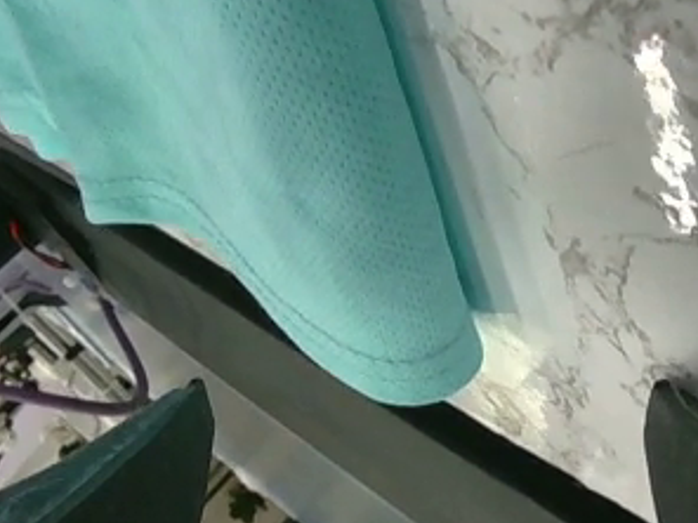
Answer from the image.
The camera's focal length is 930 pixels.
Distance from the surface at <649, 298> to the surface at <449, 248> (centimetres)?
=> 3.8 centimetres
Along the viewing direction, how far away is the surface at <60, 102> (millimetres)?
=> 202 millimetres
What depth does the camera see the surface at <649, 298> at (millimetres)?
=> 127 millimetres
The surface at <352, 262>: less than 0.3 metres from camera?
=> Yes
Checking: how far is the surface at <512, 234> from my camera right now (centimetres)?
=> 14.4 centimetres
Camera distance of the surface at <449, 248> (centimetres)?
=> 15.4 centimetres
